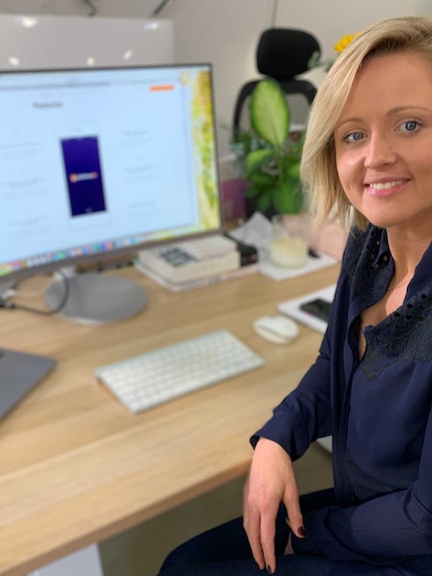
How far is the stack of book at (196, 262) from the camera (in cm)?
144.3
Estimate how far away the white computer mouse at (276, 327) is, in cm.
119.3
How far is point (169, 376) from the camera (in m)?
1.07
